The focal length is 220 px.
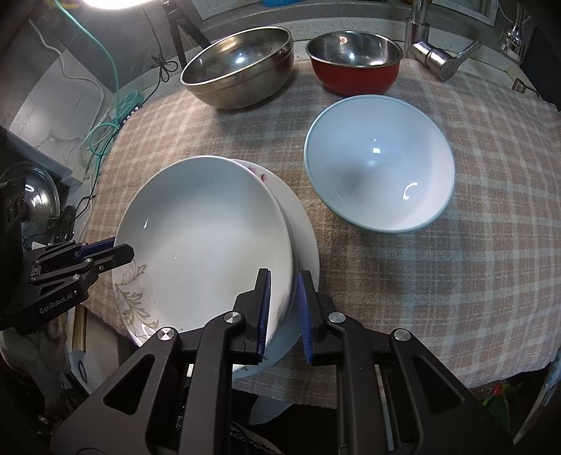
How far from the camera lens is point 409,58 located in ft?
0.701

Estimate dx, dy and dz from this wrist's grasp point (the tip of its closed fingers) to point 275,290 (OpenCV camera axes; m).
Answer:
(-0.005, 0.008, 0.006)

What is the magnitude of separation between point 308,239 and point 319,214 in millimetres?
40

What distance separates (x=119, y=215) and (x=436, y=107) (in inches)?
18.34

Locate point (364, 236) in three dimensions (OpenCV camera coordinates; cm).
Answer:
(7.0, 1.2, 17.3)

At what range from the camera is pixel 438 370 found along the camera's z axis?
0.142 ft

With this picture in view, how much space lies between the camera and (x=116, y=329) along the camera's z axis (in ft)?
0.699

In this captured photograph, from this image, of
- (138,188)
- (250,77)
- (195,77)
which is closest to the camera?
(250,77)

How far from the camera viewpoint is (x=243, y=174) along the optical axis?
0.157 m

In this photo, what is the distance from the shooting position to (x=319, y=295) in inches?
3.83

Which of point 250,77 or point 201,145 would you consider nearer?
point 250,77

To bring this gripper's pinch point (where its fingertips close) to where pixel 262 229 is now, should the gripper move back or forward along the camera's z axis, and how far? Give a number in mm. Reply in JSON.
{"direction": "forward", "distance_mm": 27}

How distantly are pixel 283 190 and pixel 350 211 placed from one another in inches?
2.46

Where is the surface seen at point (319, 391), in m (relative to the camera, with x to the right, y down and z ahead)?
(0.033, 0.149, 0.144)

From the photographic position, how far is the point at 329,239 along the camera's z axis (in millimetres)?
179

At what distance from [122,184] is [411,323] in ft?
1.389

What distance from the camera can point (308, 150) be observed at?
14.2cm

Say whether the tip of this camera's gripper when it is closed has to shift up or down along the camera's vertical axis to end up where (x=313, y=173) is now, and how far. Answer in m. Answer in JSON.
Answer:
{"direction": "up", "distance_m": 0.068}

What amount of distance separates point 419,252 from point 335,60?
24.1 centimetres

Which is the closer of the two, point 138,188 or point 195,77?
point 195,77

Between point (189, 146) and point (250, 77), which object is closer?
point (250, 77)

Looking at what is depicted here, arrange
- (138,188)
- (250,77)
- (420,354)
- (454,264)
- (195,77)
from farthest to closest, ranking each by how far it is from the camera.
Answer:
(138,188) > (195,77) > (250,77) > (454,264) > (420,354)

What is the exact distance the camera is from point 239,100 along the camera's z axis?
0.212m

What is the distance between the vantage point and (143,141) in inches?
11.81

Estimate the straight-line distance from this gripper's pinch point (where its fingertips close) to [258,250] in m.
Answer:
0.037

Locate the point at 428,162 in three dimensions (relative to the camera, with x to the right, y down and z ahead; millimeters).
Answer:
(112, -45, 133)

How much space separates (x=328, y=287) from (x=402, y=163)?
121 mm
